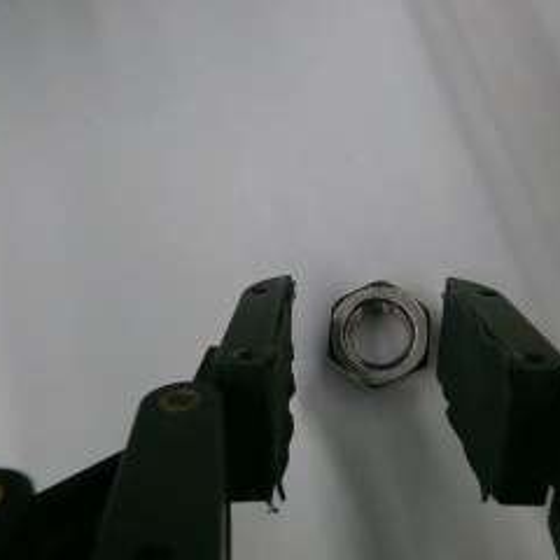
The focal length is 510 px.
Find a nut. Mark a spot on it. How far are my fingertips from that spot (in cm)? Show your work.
Where the fingertips would meet: at (356, 309), depth ≈ 11.2 cm
Nut: at (381, 297), depth ≈ 9.6 cm
Ahead = object depth − fingertip depth = 9.6 − 11.2 = -1.6 cm
Right of the fingertips ≈ 0.3 cm
Down from the fingertips ≈ -0.3 cm
Distance = √(ahead² + right² + down²) = √((-1.6)² + 0.3² + (-0.3)²) = 1.7 cm
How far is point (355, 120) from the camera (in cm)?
13.4
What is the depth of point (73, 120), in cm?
14.7
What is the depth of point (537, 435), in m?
0.068
